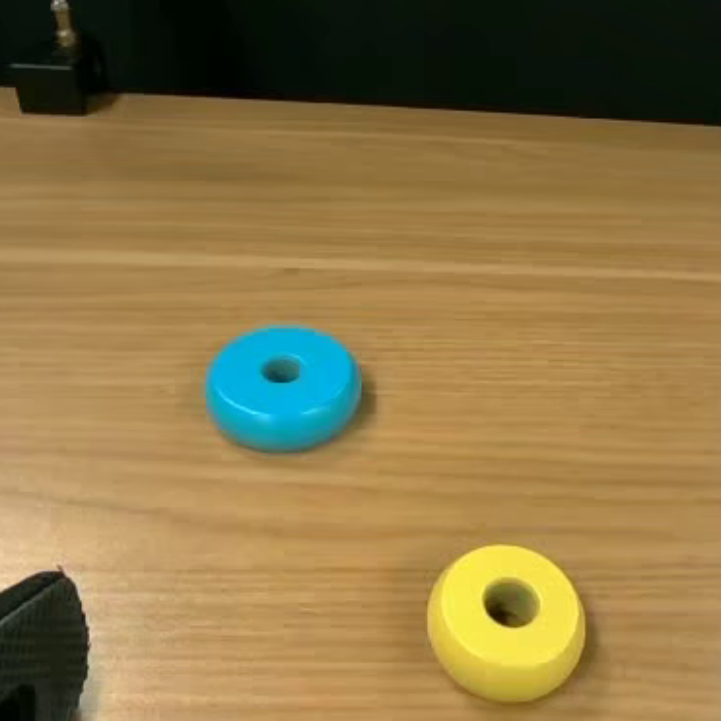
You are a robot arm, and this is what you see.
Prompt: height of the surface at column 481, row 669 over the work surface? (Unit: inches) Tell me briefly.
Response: It's 0.7 inches up.

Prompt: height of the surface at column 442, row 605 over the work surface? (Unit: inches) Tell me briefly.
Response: It's 0.8 inches up.

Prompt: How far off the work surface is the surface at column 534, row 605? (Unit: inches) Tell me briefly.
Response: It's 0.8 inches up.

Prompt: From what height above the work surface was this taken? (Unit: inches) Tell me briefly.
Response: The camera is at 8.9 inches.

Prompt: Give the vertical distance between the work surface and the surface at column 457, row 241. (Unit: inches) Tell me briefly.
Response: It's 0.0 inches up.

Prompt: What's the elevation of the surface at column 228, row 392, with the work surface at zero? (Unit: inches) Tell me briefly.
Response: It's 0.8 inches up.

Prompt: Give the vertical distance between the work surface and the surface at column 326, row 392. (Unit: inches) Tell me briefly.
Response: Its height is 0.8 inches.

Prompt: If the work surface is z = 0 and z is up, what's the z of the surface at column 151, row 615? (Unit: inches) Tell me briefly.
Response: Its height is 0.0 inches.

